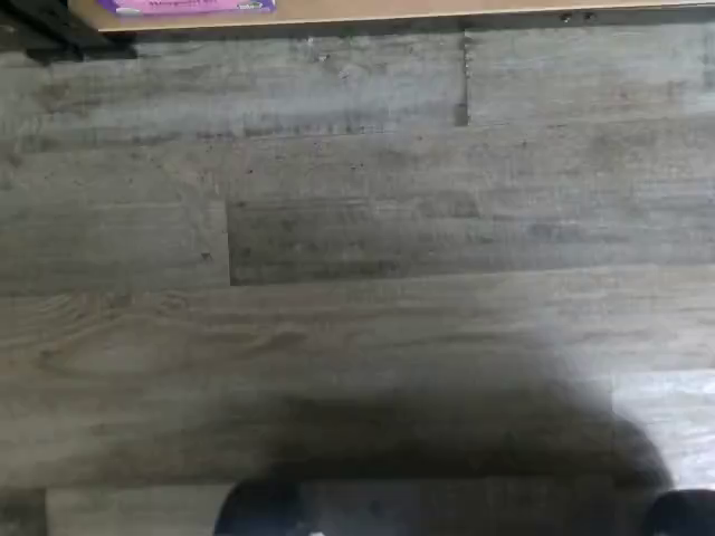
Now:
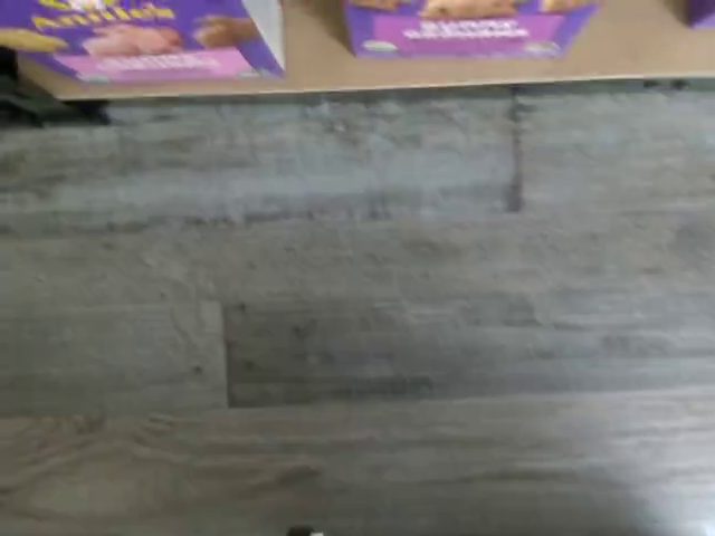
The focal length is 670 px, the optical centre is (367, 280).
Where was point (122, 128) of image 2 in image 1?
[146, 60]
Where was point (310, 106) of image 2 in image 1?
[297, 40]
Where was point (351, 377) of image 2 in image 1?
[329, 261]
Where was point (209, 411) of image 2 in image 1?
[215, 288]
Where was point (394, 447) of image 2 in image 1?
[364, 317]
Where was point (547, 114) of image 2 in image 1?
[488, 46]
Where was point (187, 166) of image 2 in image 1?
[197, 91]
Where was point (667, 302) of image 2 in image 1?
[583, 197]
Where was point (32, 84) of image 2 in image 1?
[79, 16]
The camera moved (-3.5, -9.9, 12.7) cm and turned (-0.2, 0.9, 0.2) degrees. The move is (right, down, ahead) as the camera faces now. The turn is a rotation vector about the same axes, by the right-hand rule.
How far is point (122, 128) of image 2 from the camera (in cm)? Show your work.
Match in image 1: (146, 60)
Lens distortion: small
With the camera's turn undone = (146, 60) rotated by (0.2, -0.9, -0.2) degrees = (133, 57)
Shift in y = 57 - 128 = -71 px
Pixels from centre = 57 - 280 = -223 px
Depth = (focal length × move down - pixels from centre × move ahead) / shift = (670 × (-9.9) - (-223) × 12.7) / (-71) = (-6633 - (-2832.1)) / (-71) = -3800.9 / (-71) = 53.5 cm
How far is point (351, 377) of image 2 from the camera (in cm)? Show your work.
Match in image 1: (329, 261)
Lens distortion: small
With the camera's turn undone = (329, 261) rotated by (0.2, -0.9, -0.2) degrees = (318, 259)
Shift in y = 259 - 377 = -118 px
Pixels from centre = 259 - 280 = -21 px
Depth = (focal length × move down - pixels from centre × move ahead) / shift = (670 × (-9.9) - (-21) × 12.7) / (-118) = (-6633 - (-266.7)) / (-118) = -6366.3 / (-118) = 54.0 cm
